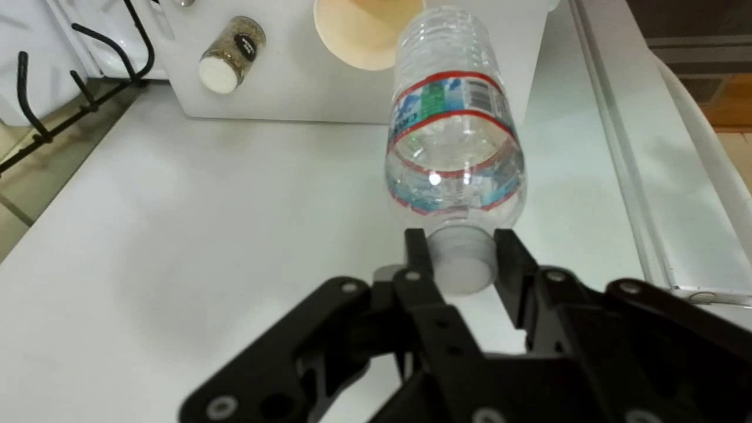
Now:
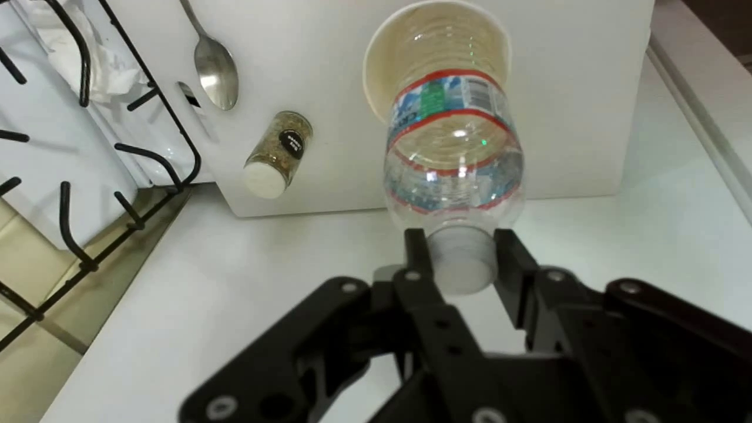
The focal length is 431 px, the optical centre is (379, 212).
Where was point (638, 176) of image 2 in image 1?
[539, 117]
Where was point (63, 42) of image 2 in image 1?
out of view
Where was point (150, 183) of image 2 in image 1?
[101, 73]
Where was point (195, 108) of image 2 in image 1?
[154, 4]
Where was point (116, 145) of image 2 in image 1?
[73, 25]
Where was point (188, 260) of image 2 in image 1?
[138, 151]
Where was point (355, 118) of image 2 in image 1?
[306, 33]
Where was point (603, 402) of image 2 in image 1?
on the gripper
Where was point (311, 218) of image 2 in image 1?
[258, 125]
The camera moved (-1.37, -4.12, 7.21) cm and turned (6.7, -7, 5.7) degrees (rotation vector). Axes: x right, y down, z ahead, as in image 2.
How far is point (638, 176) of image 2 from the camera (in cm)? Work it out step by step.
Same point in image 1: (539, 117)
Lens distortion: small
Without the rotation = (539, 117) rotated by (-6.7, 7, -5.7) degrees = (589, 147)
Parallax in x = 589 − 638 = -49 px
Pixels from centre = 589 − 379 = 210 px
Depth = (focal length × move right − pixels from centre × move ahead) ÷ parallax = (431 × (-1.37) − 210 × 7.21) ÷ (-49) = (-590.47 − 1514.1) ÷ (-49) = -2104.57 ÷ (-49) = 43.0 cm
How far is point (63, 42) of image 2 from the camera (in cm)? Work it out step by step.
Same point in image 1: out of view, so can't triangulate
Estimated depth ≈ 41.4 cm
